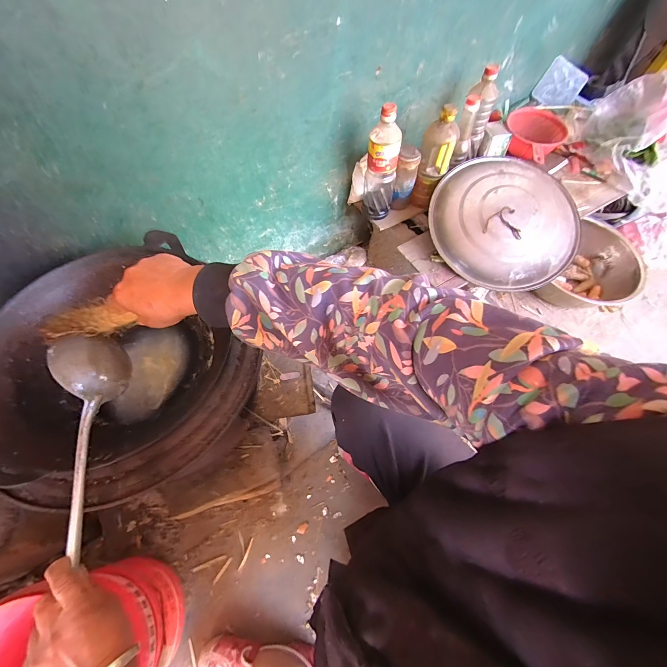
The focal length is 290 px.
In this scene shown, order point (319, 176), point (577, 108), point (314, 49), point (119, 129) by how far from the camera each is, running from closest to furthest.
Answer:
point (119, 129) < point (314, 49) < point (319, 176) < point (577, 108)

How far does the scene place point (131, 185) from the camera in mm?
547

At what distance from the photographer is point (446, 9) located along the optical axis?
0.61 metres

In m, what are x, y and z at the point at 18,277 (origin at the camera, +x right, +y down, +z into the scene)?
(-0.603, -0.106, 0.558)

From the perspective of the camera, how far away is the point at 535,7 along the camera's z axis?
72.3 centimetres

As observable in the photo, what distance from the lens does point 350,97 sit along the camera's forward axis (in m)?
0.66

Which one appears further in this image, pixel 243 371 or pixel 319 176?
pixel 319 176

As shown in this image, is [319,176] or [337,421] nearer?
[337,421]

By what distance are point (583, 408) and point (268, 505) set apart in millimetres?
727

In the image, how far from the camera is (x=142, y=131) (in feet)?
1.62

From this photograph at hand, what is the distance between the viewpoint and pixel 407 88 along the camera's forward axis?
722mm

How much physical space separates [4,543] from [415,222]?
44.75 inches

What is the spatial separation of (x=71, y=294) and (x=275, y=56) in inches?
22.47

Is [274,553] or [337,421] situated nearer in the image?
[337,421]

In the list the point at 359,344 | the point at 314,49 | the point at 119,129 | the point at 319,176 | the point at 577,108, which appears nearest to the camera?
the point at 359,344

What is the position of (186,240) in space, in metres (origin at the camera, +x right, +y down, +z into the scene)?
(-0.353, -0.221, 0.696)

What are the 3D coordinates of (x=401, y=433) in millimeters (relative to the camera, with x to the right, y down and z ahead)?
(89, 130, 379)

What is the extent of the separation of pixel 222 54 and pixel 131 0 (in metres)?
0.12

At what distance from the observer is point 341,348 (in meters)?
0.29

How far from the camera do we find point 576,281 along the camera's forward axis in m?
1.00

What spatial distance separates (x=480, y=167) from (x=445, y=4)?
1.098 feet

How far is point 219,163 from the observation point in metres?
0.60

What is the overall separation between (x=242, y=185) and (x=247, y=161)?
0.05 m
